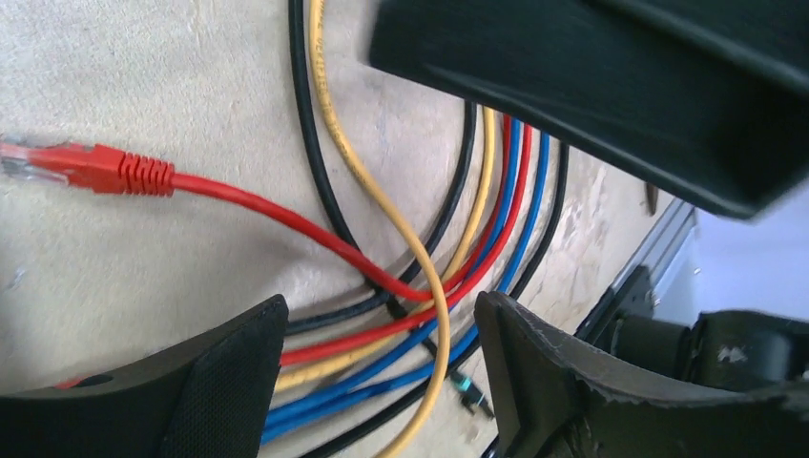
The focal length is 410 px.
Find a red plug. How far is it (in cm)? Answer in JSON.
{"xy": [102, 169], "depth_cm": 11.8}
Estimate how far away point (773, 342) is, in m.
0.301
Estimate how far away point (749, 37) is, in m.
0.062
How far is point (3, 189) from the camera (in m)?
0.119
